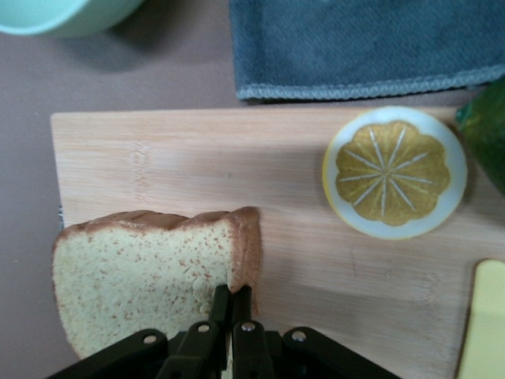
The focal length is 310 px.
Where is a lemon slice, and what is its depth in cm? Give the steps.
Pixel: (395, 170)
Edges: (394, 106), (394, 238)
Apparent span = 238 − 106 = 132 px
True span ≈ 5.9 cm
Distance = focal length × true span ÷ apparent span = 310 × 5.9 ÷ 132 = 13.9 cm
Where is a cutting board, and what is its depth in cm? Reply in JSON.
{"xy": [391, 299], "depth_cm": 14.7}
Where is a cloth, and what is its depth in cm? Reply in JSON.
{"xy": [301, 49], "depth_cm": 14.7}
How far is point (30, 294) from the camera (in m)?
0.256
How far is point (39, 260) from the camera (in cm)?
24.5
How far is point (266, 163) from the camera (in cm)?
15.5
